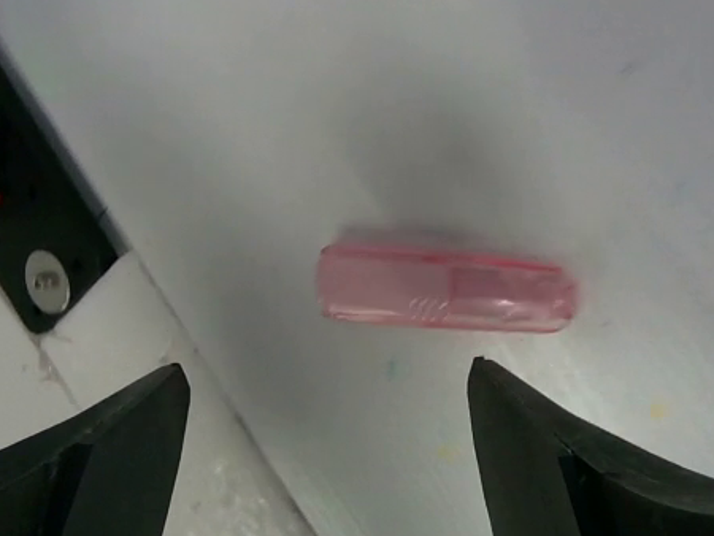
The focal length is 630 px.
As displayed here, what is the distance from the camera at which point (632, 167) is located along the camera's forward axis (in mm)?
178

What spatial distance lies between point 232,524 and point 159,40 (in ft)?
0.678

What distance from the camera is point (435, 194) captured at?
0.206 m

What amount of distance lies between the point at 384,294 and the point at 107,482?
12.5 centimetres

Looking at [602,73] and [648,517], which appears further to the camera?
[602,73]

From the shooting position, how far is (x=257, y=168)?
0.773ft

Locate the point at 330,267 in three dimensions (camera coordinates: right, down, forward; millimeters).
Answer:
(-9, 0, 222)

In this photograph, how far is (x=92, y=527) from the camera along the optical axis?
0.306ft

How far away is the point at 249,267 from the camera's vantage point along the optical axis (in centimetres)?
24.6

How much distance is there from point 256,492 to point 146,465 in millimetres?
159

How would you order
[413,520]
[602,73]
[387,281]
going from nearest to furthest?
[602,73] < [387,281] < [413,520]

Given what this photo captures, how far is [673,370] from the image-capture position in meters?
0.182

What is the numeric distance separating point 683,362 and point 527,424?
10.3cm

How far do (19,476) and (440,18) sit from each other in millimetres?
170

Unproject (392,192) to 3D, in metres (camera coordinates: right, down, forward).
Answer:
(0.012, -0.025, 0.212)

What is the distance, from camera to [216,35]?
233mm

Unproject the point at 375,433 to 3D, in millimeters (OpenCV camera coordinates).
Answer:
(7, 62, 233)

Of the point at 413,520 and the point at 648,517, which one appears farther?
the point at 413,520

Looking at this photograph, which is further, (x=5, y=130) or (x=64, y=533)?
(x=5, y=130)

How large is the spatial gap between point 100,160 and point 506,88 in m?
0.177

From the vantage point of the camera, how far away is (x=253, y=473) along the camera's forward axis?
264mm

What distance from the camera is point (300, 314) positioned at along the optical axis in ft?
0.784

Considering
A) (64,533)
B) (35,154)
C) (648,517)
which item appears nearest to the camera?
(648,517)
